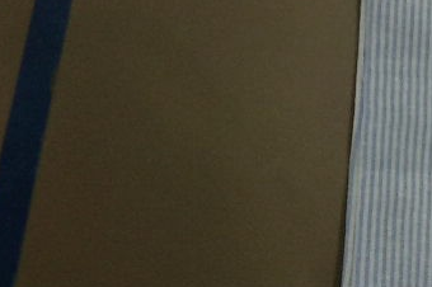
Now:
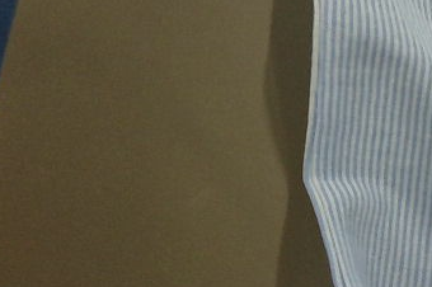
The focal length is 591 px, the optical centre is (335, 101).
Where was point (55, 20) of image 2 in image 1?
out of view
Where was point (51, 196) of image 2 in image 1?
[119, 162]
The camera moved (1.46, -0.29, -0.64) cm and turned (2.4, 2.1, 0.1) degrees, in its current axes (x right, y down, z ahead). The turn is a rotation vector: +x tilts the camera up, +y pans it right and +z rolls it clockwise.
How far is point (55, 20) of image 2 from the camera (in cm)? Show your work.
In image 1: out of view, so can't triangulate
Depth by eye ≈ 18.0 cm
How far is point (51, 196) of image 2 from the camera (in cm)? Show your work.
In image 1: (119, 162)
Lens distortion: small
Corrected for the turn = (119, 162) rotated by (-2.4, -2.1, -0.1) degrees = (93, 189)
Disparity in x = 93 - 51 = 42 px
Pixels from centre = 93 - 335 = -242 px
Depth = (focal length * move right - pixels from centre * move ahead) / disparity = (591 * 1.46 - (-242) * (-0.64)) / 42 = (862.86 - 154.88) / 42 = 707.98 / 42 = 16.9 cm
